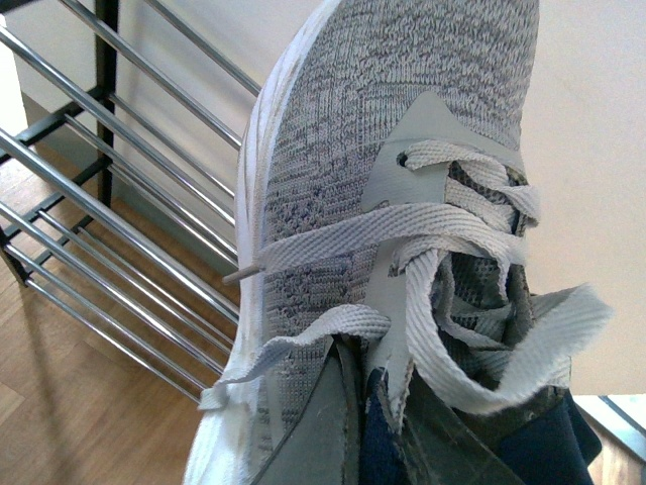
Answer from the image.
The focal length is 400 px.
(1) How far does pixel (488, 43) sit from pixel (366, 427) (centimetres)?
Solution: Around 11 centimetres.
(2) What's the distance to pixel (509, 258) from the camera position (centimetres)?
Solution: 9 centimetres.
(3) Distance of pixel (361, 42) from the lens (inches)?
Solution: That's 5 inches.
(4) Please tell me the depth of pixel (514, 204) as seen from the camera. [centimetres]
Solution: 10 centimetres from the camera.
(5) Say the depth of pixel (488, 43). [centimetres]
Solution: Estimated at 12 centimetres.
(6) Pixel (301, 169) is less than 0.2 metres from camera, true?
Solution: yes
